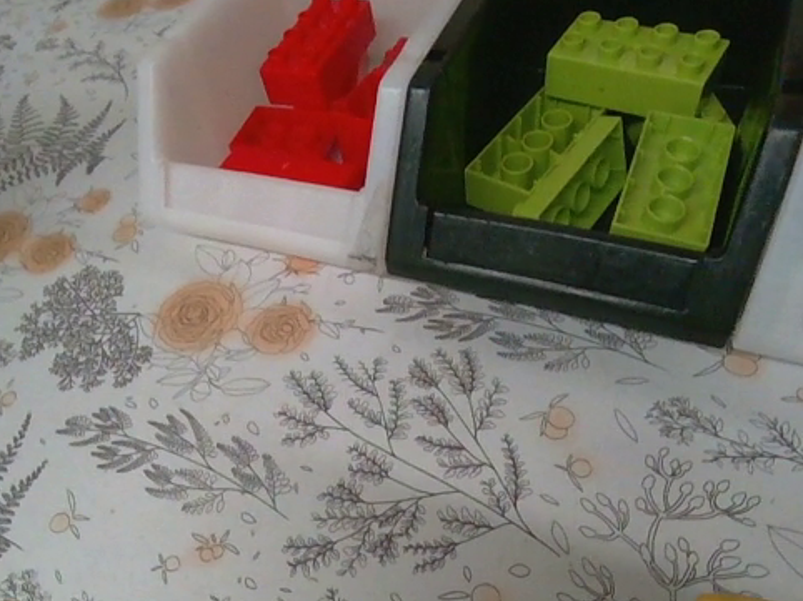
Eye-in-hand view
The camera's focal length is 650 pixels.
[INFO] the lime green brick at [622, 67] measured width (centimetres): 3.6
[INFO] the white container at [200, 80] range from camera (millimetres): 287
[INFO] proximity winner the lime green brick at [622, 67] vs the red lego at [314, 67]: lime green brick
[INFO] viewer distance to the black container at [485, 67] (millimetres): 258
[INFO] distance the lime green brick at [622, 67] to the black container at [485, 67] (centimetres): 5.4
